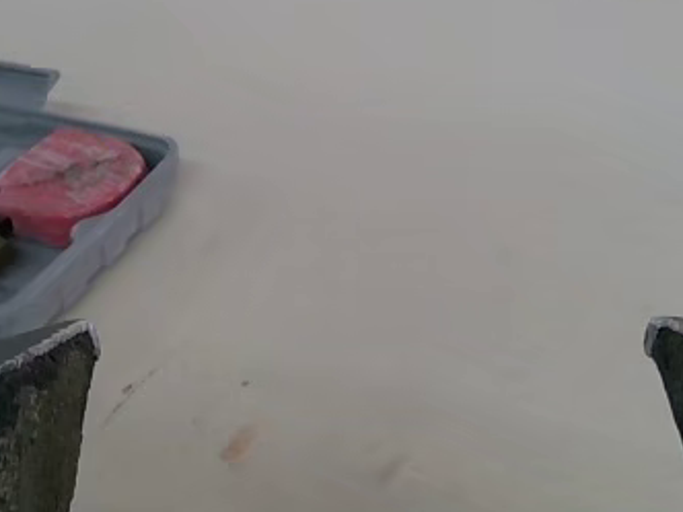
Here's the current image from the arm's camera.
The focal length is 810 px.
From where this photo was taken, how far away is the surface at (103, 229)? -> 28.7 cm
Estimate the distance between the camera and the surface at (278, 218). -> 31.5 cm
How far is the surface at (443, 484) located from the surface at (286, 383)? -> 5.9 cm
What's the z-distance of the surface at (200, 510) from the camera? -> 21.6 cm
Find out if the surface at (157, 223) is farther than 16 cm from the camera
Write 1 for yes and 0 for no. -> 1
